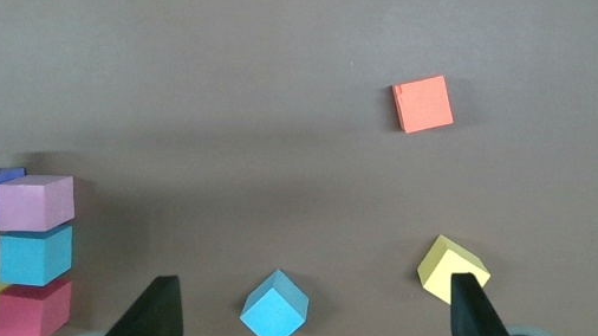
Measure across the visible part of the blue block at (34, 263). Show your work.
True span ≈ 6.7 cm
Opposite edges: (34, 232), (34, 285)
Apparent span = 285 - 232 = 53 px
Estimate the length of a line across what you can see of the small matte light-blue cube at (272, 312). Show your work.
True span ≈ 7.8 cm
Opposite edges: (253, 332), (298, 287)
Apparent span = sqrt((298 - 253)^2 + (332 - 287)^2) = 64 px
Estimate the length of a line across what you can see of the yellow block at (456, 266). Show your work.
True span ≈ 6.7 cm
Opposite edges: (438, 296), (467, 251)
Apparent span = sqrt((467 - 438)^2 + (296 - 251)^2) = 54 px
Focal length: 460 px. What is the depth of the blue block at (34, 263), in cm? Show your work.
Distance from the camera = focal length * true span / apparent span = 460 * 6.7 / 53 = 58.2 cm
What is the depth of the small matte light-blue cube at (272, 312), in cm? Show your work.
Distance from the camera = focal length * true span / apparent span = 460 * 7.8 / 64 = 56.1 cm
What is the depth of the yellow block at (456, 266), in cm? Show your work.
Distance from the camera = focal length * true span / apparent span = 460 * 6.7 / 54 = 57.1 cm
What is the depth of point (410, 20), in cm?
60.8
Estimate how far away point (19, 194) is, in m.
0.568
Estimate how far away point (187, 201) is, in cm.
62.8
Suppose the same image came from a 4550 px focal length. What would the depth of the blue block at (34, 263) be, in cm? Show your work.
Distance from the camera = focal length * true span / apparent span = 4550 * 6.7 / 53 = 575.2 cm
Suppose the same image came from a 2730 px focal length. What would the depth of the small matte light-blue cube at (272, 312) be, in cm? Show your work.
Distance from the camera = focal length * true span / apparent span = 2730 * 7.8 / 64 = 332.7 cm
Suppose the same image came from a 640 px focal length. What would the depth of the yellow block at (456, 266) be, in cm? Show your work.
Distance from the camera = focal length * true span / apparent span = 640 * 6.7 / 54 = 79.4 cm
